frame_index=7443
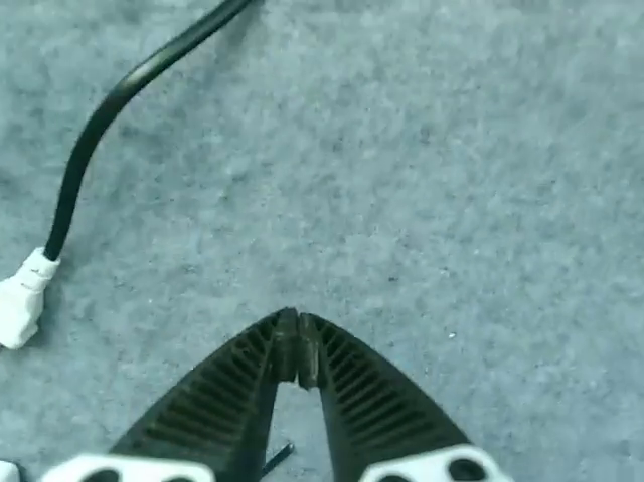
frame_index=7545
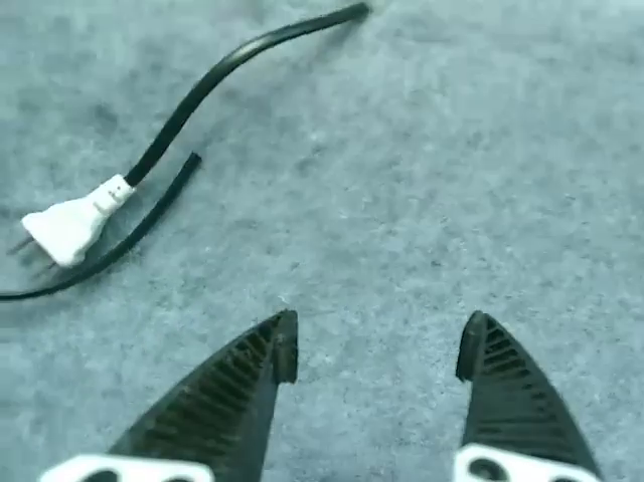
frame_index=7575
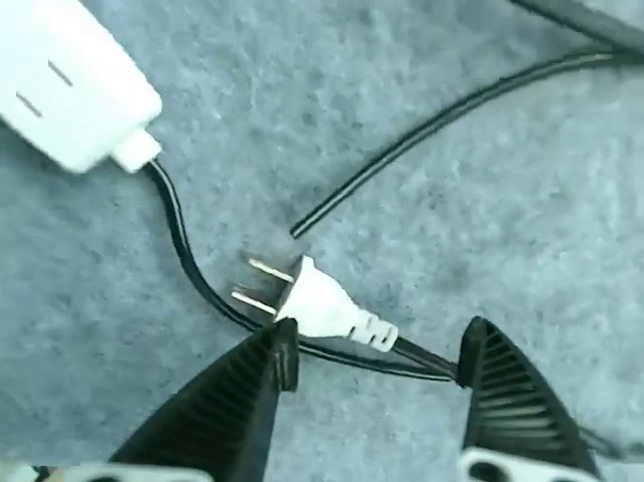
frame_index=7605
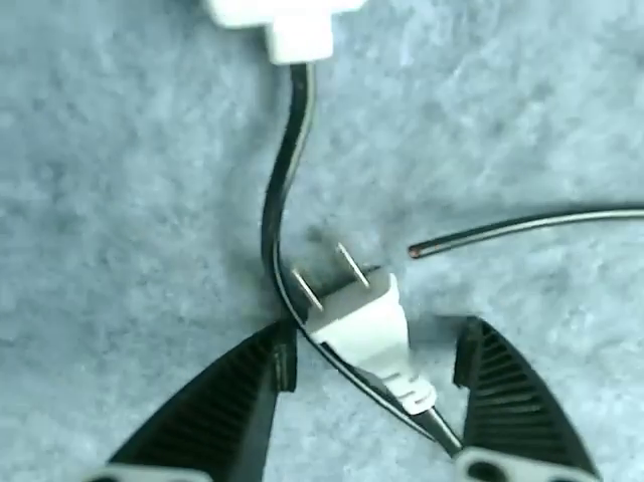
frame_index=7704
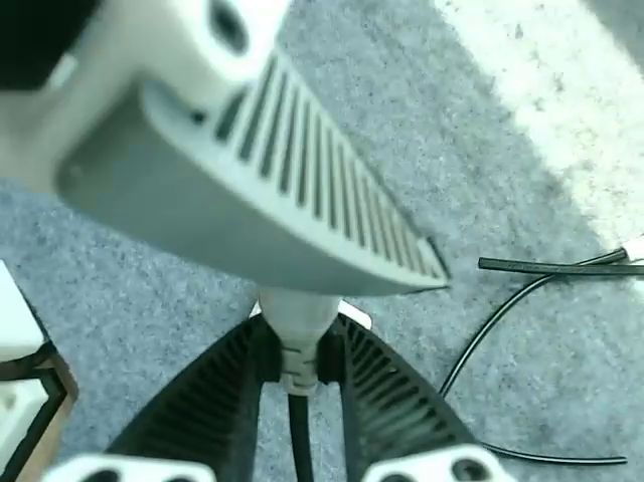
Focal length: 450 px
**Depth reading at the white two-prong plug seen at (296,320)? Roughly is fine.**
11 cm

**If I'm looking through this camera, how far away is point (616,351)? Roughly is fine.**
22 cm

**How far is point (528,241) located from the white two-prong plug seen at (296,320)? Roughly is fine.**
16 cm

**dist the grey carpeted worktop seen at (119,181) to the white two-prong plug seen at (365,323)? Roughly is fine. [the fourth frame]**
7 cm

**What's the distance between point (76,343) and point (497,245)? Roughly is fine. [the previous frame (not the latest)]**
12 cm

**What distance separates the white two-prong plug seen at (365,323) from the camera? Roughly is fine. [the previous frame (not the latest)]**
12 cm

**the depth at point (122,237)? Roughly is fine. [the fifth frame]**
20 cm

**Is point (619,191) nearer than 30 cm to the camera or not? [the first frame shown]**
yes

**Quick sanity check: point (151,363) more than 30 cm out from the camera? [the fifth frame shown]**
no

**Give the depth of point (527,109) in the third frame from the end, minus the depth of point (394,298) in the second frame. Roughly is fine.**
-6 cm

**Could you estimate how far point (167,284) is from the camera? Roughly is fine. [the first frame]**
17 cm

